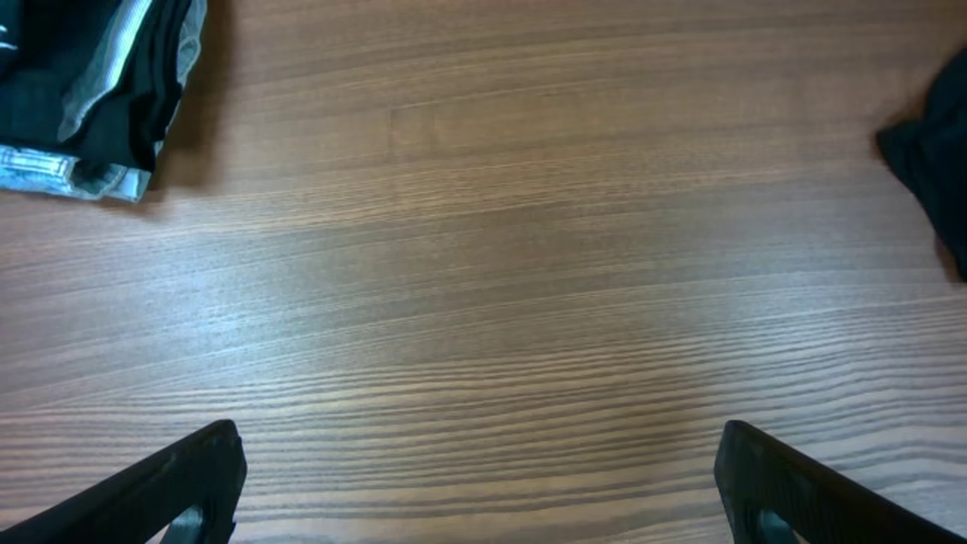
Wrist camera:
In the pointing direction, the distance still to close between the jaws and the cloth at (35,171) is 27 cm.
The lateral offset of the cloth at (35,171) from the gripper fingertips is 32 cm to the left.
